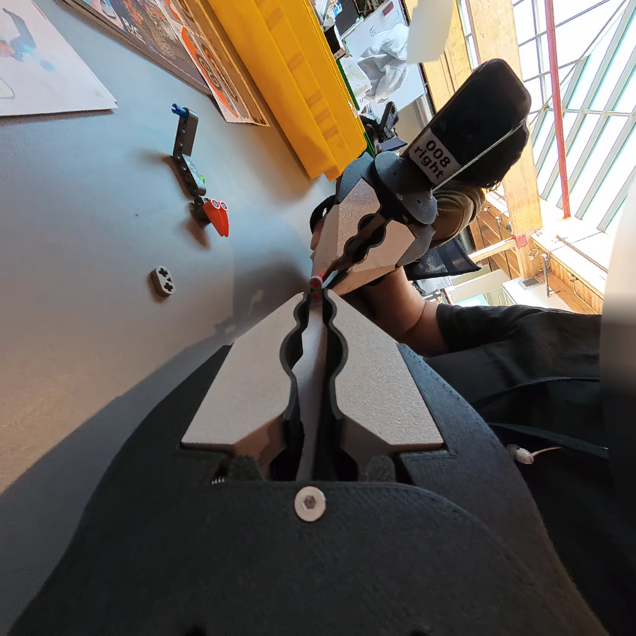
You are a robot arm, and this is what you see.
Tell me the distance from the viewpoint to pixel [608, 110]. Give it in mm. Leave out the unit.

4688

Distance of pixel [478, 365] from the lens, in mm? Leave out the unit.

340

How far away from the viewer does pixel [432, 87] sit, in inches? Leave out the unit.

193.3

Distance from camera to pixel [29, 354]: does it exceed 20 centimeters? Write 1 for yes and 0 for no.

0

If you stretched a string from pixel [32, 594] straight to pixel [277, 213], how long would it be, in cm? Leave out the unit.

29.4

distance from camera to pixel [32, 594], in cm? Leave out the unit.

7.1

